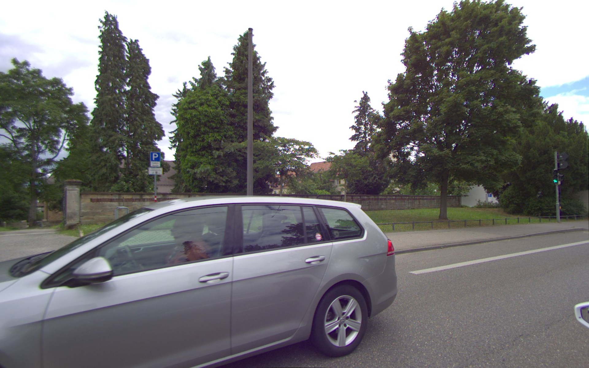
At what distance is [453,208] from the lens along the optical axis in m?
26.0

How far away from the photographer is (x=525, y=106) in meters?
15.2

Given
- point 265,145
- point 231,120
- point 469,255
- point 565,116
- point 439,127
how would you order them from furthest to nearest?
point 565,116 > point 231,120 > point 265,145 > point 439,127 > point 469,255

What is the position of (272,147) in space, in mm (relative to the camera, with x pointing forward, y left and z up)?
(17384, 1380, 2155)

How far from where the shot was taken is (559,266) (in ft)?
21.2

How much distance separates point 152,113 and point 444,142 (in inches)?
1208

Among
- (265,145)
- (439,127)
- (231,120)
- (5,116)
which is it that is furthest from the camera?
(5,116)

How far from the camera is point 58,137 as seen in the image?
1238 inches

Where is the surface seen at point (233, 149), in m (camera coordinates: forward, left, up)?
(17.41, 3.62, 2.03)

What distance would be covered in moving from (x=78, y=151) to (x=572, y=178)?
48.0m

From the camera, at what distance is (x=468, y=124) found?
48.0 ft

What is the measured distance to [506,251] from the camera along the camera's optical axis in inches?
326

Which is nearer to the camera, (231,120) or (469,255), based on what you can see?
(469,255)

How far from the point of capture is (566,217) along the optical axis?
20226mm

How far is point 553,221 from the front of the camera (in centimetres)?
1720

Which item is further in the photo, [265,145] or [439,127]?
[265,145]

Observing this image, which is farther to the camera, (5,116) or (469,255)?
(5,116)

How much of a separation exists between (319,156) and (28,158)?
37.2 m

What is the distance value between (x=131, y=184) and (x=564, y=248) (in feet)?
115

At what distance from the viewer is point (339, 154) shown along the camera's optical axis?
1934cm

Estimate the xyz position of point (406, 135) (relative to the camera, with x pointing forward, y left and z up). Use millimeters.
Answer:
(17017, -6191, 2736)

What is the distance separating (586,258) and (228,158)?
15.7m

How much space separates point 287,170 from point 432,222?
27.5 ft
